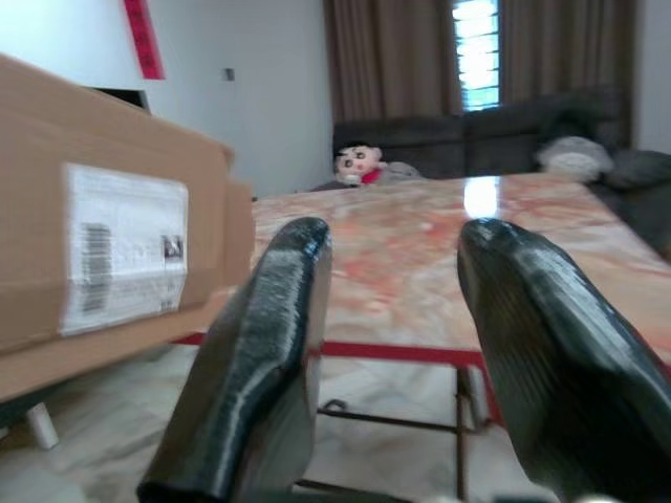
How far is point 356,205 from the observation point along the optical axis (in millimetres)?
936

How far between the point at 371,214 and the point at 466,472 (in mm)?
547

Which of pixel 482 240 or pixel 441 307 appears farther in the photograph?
pixel 441 307

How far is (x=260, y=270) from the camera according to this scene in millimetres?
68

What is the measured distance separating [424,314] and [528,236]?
0.35m

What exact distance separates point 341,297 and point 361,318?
0.06m

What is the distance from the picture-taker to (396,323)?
1.348ft

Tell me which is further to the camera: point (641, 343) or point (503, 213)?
point (503, 213)

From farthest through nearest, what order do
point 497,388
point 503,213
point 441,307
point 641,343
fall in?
point 503,213 > point 441,307 > point 497,388 > point 641,343

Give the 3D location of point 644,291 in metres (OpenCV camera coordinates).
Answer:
(0.296, 0.046, 0.400)

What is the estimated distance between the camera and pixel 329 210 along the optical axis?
3.088ft

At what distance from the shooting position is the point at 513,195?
841mm

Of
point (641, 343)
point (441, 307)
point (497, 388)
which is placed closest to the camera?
point (641, 343)

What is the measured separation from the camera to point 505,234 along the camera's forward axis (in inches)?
3.13

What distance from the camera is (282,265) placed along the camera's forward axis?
0.07 m

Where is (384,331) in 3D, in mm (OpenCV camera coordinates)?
(48, 83, 400)

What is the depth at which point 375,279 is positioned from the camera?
1.717 ft

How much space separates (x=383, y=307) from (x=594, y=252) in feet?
0.91

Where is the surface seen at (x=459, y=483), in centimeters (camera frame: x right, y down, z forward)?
(24.5, 46.5, 81.5)

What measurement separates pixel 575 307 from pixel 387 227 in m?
0.69

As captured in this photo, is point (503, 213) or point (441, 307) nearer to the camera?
point (441, 307)

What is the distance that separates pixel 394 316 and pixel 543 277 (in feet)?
1.21

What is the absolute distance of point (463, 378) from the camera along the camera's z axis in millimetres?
832
